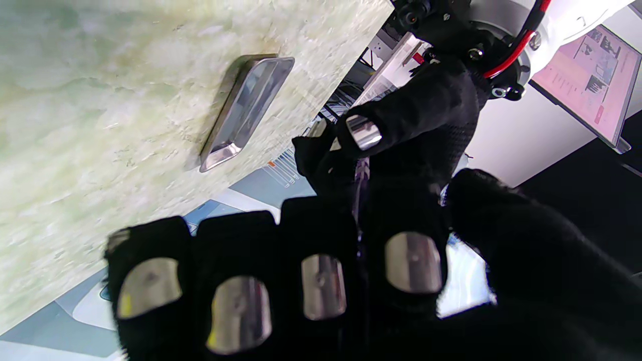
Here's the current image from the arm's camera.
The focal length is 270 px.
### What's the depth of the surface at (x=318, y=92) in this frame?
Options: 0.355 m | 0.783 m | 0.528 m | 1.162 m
0.783 m

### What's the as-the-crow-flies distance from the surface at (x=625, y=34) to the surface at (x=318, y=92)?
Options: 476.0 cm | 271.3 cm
271.3 cm

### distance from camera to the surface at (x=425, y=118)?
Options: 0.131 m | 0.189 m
0.131 m

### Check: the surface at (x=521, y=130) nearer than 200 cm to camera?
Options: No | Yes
No

